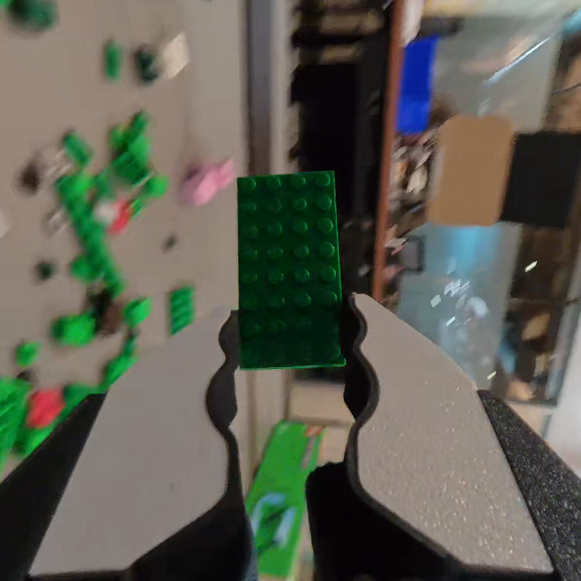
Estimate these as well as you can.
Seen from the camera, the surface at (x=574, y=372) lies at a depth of 3.827 metres.
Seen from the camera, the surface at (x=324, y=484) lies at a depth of 0.133 metres.
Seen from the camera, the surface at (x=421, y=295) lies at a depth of 4.046 metres.
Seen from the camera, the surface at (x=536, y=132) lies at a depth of 1.545 metres.
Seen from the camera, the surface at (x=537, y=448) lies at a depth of 0.077 metres.
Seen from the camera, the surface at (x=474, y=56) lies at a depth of 3.546 metres.
